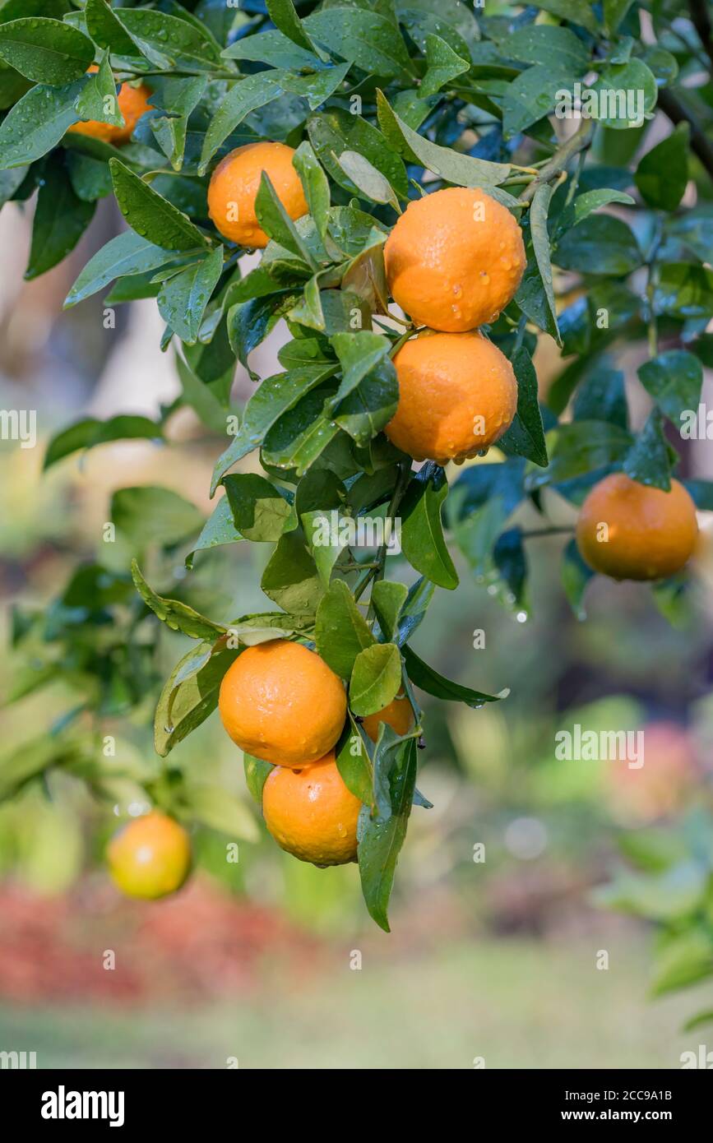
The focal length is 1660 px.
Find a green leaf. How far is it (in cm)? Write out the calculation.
Position in the image: (385, 837)
Opposite edges: (369, 912), (408, 741)
Span in the image = √((408 - 369)² + (912 - 741)²) = 175 px
Real span ≈ 7.5 cm
Depth = focal length × real span / span in the image = 1660 × 7.5 / 175 = 71.1 cm
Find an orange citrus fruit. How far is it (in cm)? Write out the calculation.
Position in the image: (455, 260)
Opposite edges: (423, 325), (487, 194)
Span in the image = √((487 - 423)² + (325 - 194)²) = 146 px
Real span ≈ 6.2 cm
Depth = focal length × real span / span in the image = 1660 × 6.2 / 146 = 70.5 cm
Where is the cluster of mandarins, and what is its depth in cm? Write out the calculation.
Position in the image: (428, 422)
Opposite edges: (291, 850), (474, 193)
Span in the image = √((474 - 291)² + (850 - 193)²) = 682 px
Real span ≈ 29.7 cm
Depth = focal length × real span / span in the image = 1660 × 29.7 / 682 = 72.3 cm
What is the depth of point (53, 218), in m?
0.949
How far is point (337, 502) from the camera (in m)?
0.729
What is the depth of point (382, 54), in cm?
81.0
